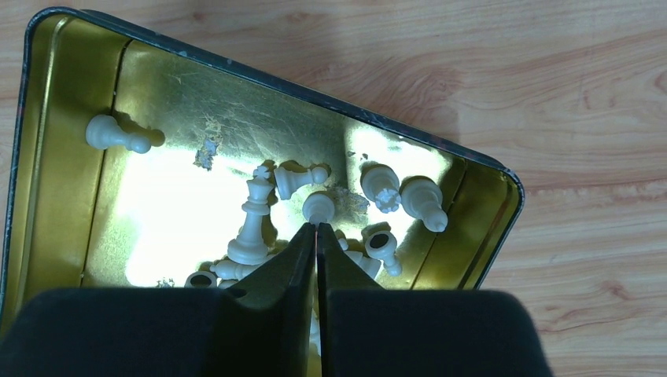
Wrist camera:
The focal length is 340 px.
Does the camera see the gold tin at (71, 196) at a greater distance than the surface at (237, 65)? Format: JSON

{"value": true}

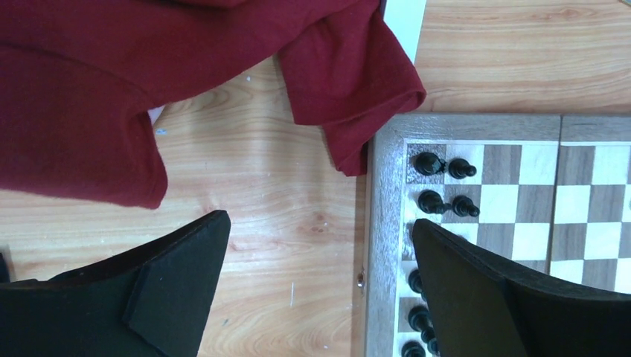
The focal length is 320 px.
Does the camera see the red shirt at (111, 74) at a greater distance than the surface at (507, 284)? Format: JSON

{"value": true}

